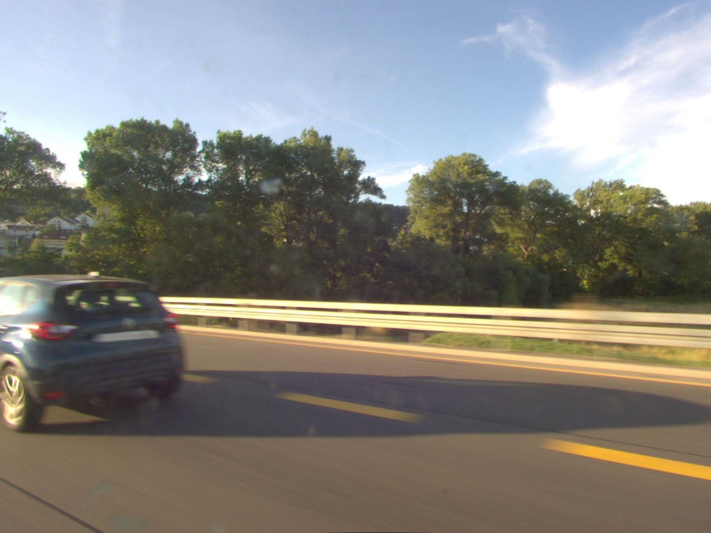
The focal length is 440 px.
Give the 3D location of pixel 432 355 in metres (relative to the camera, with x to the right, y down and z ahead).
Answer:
(1.57, 1.77, 8.87)

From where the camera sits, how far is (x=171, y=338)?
190 inches

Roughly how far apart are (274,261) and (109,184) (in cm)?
2338

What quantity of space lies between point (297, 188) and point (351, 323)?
62356 millimetres

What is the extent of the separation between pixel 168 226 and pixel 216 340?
50.9 meters

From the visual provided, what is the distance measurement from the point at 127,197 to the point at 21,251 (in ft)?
47.5

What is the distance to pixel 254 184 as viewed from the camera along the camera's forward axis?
75535mm

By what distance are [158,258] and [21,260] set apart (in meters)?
18.8

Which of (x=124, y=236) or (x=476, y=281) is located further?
(x=476, y=281)

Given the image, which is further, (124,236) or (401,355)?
(124,236)

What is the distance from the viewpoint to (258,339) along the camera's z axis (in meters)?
11.5

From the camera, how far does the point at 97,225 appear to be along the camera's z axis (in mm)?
69885

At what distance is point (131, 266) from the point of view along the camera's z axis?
60478mm

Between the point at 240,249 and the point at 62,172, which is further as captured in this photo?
the point at 62,172

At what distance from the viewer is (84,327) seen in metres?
4.27

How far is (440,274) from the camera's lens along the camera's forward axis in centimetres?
6658

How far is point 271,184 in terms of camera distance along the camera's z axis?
64996 mm

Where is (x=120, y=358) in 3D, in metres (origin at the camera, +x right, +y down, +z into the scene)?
(-2.29, 0.86, 4.36)

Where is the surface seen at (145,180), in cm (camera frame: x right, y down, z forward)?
(-2976, -1175, 6357)

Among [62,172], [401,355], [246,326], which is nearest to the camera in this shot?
[401,355]

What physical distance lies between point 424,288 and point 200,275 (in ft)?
107

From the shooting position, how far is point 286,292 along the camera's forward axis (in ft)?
195

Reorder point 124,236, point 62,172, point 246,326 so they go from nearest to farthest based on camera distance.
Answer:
point 246,326 → point 124,236 → point 62,172
